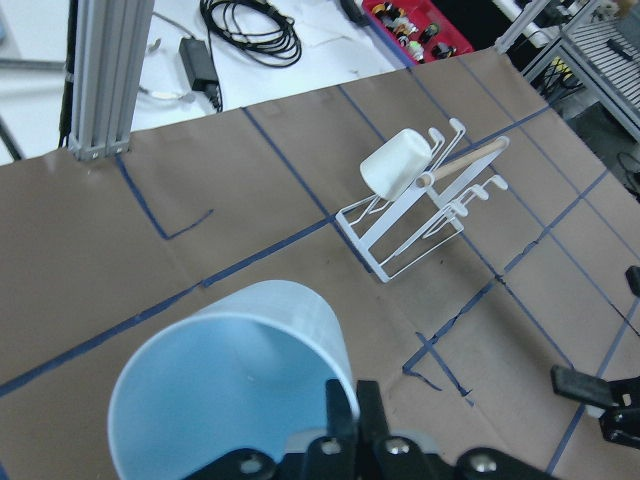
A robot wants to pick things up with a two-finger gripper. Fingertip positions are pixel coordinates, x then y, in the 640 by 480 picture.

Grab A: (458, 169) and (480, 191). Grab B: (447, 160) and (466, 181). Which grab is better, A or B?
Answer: B

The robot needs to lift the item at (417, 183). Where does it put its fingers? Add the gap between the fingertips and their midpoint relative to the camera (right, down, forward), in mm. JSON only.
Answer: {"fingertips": [[435, 164], [452, 190]], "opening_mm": 45, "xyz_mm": [171, -91, 654]}

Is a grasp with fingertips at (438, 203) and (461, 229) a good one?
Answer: Yes

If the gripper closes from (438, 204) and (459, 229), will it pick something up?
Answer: Yes

